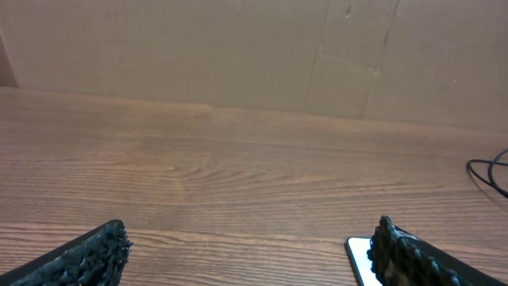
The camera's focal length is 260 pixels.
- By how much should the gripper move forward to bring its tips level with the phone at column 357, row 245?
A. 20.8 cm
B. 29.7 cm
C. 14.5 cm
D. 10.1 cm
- C
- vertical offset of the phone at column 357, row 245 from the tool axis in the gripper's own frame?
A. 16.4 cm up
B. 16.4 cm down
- B
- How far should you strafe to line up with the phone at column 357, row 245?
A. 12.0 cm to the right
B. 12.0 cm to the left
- A
